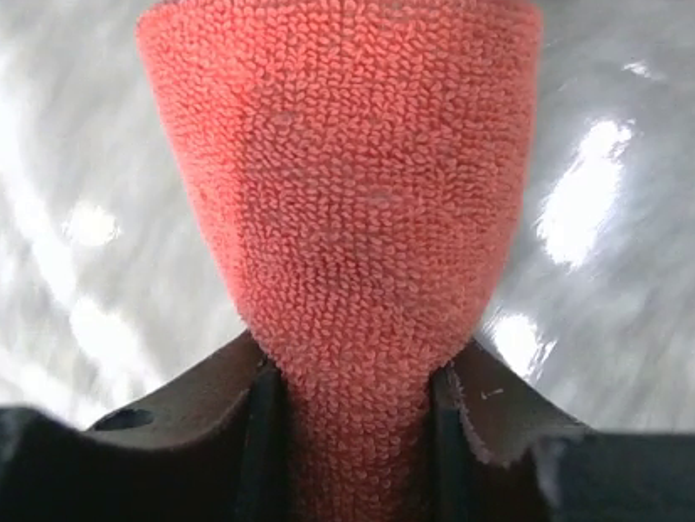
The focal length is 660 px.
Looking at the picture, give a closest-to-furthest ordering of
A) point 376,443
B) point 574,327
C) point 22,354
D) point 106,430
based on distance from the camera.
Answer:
point 106,430 < point 376,443 < point 574,327 < point 22,354

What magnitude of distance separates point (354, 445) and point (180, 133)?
0.170 feet

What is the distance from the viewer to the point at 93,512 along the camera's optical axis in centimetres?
4.7

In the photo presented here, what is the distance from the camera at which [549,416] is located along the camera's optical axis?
0.078 meters

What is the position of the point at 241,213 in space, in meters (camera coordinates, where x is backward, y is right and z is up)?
(-0.093, -0.015, 0.007)

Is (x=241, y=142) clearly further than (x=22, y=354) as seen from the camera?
No

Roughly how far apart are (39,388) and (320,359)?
13.7 centimetres

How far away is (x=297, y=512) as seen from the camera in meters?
0.103

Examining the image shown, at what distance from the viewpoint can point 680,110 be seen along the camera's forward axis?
14.0 cm

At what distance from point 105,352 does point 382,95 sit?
0.450ft

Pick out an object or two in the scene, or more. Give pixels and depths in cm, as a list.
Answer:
- rust-orange towel (354, 186): 8.7 cm

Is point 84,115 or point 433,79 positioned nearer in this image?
point 433,79

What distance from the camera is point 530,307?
0.164m

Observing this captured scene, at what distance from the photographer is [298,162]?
8.7 cm

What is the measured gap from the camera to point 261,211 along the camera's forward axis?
91 millimetres

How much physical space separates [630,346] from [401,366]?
3.69 inches

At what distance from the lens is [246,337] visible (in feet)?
0.365

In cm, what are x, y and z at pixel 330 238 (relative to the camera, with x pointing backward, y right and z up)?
(-9.0, -0.2, 0.3)
